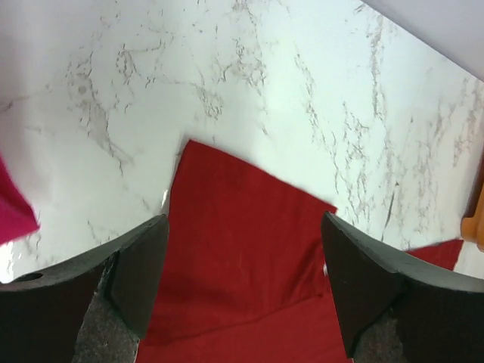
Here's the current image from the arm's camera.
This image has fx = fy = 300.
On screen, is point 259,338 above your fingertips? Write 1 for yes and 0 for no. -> 0
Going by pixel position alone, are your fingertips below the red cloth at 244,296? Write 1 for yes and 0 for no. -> 0
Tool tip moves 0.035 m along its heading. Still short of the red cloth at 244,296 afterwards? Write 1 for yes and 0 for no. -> 0
